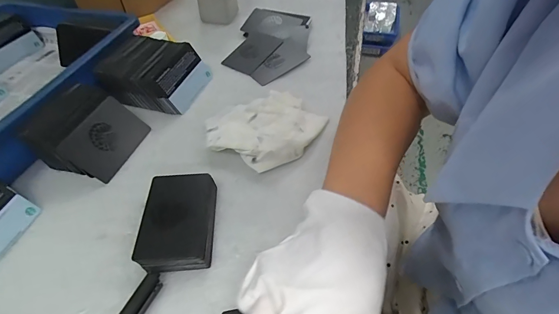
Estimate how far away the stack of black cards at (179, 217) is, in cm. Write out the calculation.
Edge pixels: (174, 175), (174, 271)
Physical size ≈ 8.5 cm
Apparent size = 271 - 175 = 96 px
Focal length ≈ 340 px
Distance from the camera = focal length * physical size / apparent size = 340 * 8.5 / 96 = 30.1 cm
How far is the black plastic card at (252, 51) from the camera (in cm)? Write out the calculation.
Edge pixels: (221, 63), (282, 40)
Physical size ≈ 9.4 cm
Apparent size = sqrt((282 - 221)^2 + (63 - 40)^2) = 65 px
Distance from the camera = focal length * physical size / apparent size = 340 * 9.4 / 65 = 49.2 cm
